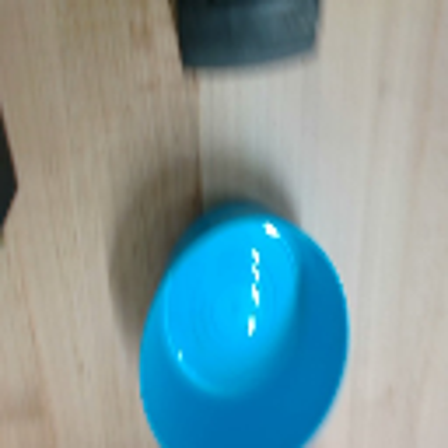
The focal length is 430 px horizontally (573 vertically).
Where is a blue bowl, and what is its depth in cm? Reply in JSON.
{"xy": [246, 344], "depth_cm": 27.8}
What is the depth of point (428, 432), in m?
0.322
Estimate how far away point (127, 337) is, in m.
0.271
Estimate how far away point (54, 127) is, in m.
0.229
